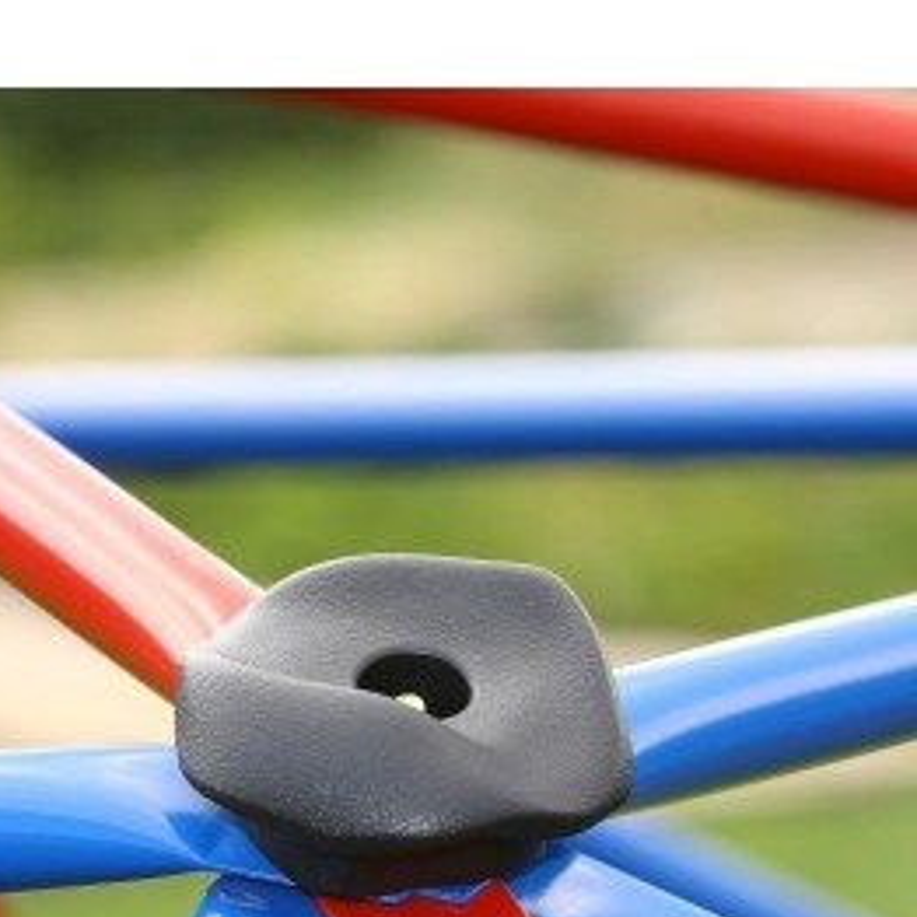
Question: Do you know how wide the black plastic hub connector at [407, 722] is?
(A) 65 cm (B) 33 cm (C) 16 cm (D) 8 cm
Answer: D

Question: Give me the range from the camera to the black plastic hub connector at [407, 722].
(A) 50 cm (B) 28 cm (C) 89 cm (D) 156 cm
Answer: C

